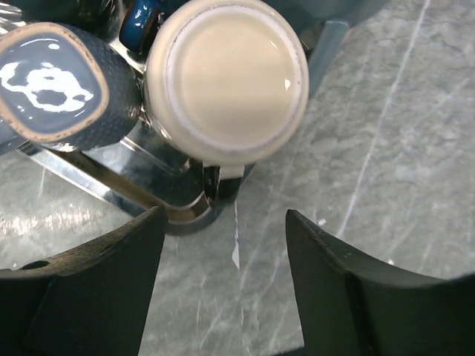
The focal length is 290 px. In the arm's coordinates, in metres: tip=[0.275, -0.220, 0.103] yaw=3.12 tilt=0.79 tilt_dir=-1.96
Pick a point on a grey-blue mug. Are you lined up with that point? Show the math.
Grey-blue mug: pixel (71, 98)
Going straight down, the gripper lands at: (192, 185)
Offset right in the picture ≈ -0.066 m
Offset up in the picture ≈ 0.055 m
Picture right, in the arm's axes = (cos(yaw), sin(yaw)) = (cos(3.12), sin(3.12)) = (-1.000, 0.022)
Picture up, in the arm's axes = (-sin(yaw), cos(yaw)) = (-0.022, -1.000)
Move = offset right · picture right + offset up · picture up = -0.066 · (-1.000, 0.022) + 0.055 · (-0.022, -1.000) = (0.065, -0.056) m
Target = tip + move = (0.275, -0.220) + (0.065, -0.056) = (0.340, -0.276) m
Length of the move = √(0.065² + (-0.056)²) = 0.086 m
Lined up (within 0.02 m)? 0.086 ≥ 0.02, so no
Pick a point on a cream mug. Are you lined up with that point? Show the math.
Cream mug: pixel (225, 89)
Going straight down, the gripper lands at: (192, 185)
Offset right in the picture ≈ -0.001 m
Offset up in the picture ≈ 0.061 m
Picture right, in the arm's axes = (cos(yaw), sin(yaw)) = (cos(3.12), sin(3.12)) = (-1.000, 0.022)
Picture up, in the arm's axes = (-sin(yaw), cos(yaw)) = (-0.022, -1.000)
Move = offset right · picture right + offset up · picture up = -0.001 · (-1.000, 0.022) + 0.061 · (-0.022, -1.000) = (0.000, -0.061) m
Target = tip + move = (0.275, -0.220) + (0.000, -0.061) = (0.275, -0.281) m
Length of the move = √(0.000² + (-0.061)²) = 0.061 m
Lined up (within 0.02 m)? 0.061 ≥ 0.02, so no
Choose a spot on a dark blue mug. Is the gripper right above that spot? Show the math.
Dark blue mug: pixel (141, 18)
Going straight down, the gripper lands at: (192, 185)
Offset right in the picture ≈ -0.036 m
Offset up in the picture ≈ 0.103 m
Picture right, in the arm's axes = (cos(yaw), sin(yaw)) = (cos(3.12), sin(3.12)) = (-1.000, 0.022)
Picture up, in the arm's axes = (-sin(yaw), cos(yaw)) = (-0.022, -1.000)
Move = offset right · picture right + offset up · picture up = -0.036 · (-1.000, 0.022) + 0.103 · (-0.022, -1.000) = (0.034, -0.104) m
Target = tip + move = (0.275, -0.220) + (0.034, -0.104) = (0.309, -0.324) m
Length of the move = √(0.034² + (-0.104)²) = 0.109 m
Lined up (within 0.02 m)? 0.109 ≥ 0.02, so no
